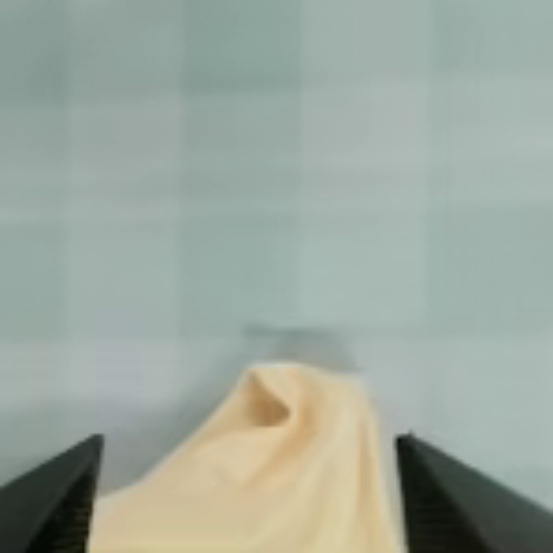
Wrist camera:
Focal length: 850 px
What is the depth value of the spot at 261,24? ~26.8cm
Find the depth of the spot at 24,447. ~28.2cm
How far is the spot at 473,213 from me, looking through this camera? ~25.9cm
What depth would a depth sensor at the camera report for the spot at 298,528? ~25.6cm
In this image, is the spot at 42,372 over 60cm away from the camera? nope
